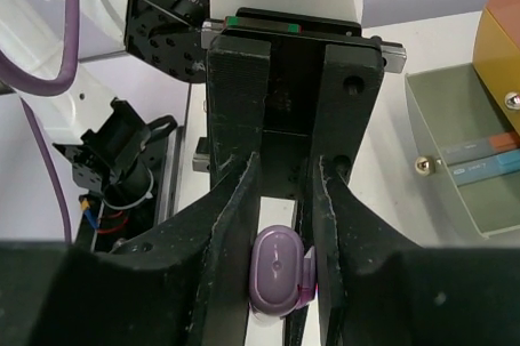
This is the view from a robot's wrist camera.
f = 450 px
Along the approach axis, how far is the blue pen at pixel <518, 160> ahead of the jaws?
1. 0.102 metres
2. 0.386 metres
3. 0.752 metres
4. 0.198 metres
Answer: 4
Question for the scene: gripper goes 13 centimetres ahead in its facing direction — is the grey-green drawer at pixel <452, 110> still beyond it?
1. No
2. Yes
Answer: 2
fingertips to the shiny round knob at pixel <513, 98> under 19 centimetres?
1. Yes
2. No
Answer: 2
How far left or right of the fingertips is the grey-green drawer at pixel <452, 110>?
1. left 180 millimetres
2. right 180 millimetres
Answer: 2
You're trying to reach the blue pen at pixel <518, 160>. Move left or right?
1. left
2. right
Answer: 2
